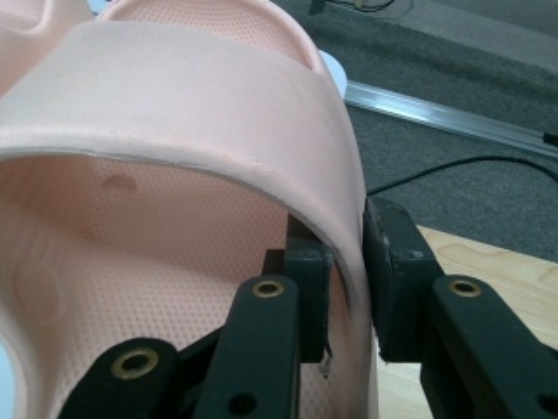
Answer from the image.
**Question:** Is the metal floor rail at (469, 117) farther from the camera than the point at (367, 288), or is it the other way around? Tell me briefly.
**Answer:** It would be the metal floor rail at (469, 117).

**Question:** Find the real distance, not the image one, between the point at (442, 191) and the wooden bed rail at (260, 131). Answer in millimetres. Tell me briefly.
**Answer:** This image doesn't seem to have a wooden bed rail in it.

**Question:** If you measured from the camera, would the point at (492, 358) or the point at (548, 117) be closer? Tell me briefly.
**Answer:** The point at (492, 358) is closest.

